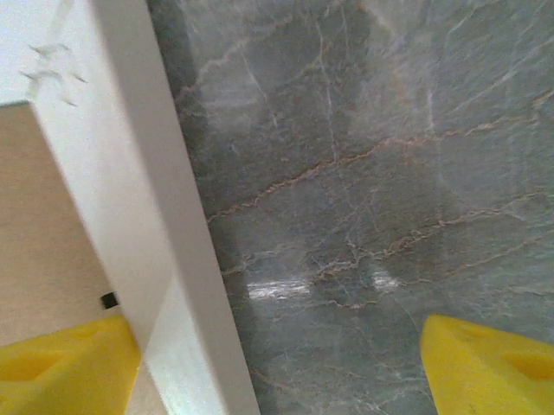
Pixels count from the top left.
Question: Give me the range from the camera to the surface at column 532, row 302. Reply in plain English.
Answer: Relative to the camera, the surface at column 532, row 302 sits at a depth of 4.2 inches.

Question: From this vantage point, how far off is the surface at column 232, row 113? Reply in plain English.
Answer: From the look of it, the surface at column 232, row 113 is 3.5 inches from the camera.

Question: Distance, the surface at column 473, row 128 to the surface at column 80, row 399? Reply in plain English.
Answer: The 3D distance between the surface at column 473, row 128 and the surface at column 80, row 399 comes to 4.3 inches.

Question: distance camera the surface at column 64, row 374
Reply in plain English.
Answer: Relative to the camera, the surface at column 64, row 374 sits at a depth of 2.5 inches.

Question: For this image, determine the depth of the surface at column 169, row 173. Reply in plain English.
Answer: The camera is separated from the surface at column 169, row 173 by 3.0 inches.

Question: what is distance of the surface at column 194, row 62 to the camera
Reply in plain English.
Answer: The z-distance from the camera to the surface at column 194, row 62 is 3.3 inches.

